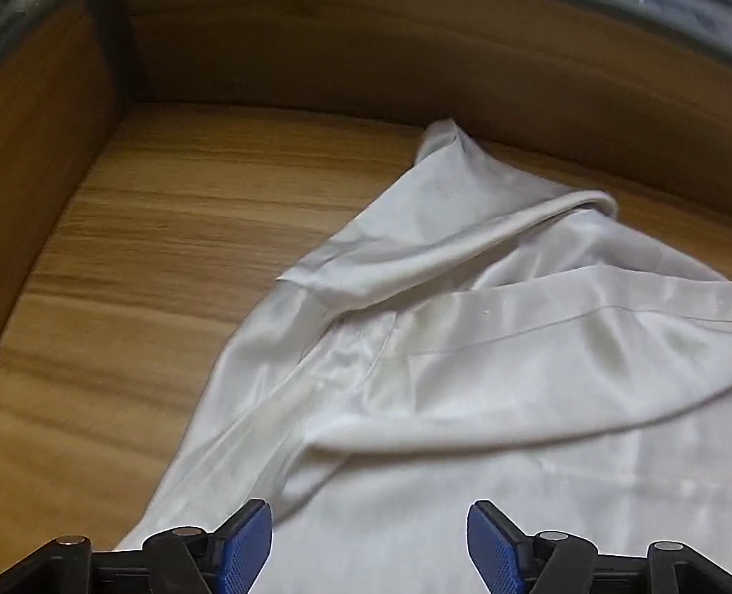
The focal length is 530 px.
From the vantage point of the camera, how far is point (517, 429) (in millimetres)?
234

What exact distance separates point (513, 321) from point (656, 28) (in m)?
0.203

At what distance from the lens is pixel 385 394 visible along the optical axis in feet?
0.795

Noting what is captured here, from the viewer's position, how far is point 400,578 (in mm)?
199

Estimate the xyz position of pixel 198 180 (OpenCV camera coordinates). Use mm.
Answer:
(-109, -78, 330)

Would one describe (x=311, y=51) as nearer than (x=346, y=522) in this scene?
No

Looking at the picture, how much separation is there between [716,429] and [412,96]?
0.280 metres

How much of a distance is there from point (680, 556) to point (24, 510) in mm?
288

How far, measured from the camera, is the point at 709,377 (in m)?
0.253

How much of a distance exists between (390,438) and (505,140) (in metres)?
0.230

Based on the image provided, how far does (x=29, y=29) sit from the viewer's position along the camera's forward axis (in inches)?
9.28

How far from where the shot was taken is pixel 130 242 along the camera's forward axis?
0.305m

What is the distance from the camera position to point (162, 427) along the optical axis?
0.249 metres

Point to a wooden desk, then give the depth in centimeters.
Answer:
[109, 285], 28.9 centimeters

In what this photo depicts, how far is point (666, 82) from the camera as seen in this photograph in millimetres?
275

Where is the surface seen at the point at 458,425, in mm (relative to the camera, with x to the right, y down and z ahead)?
(43, 59, 236)

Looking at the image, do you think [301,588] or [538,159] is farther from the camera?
[538,159]

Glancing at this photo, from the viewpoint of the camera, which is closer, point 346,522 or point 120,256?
point 346,522
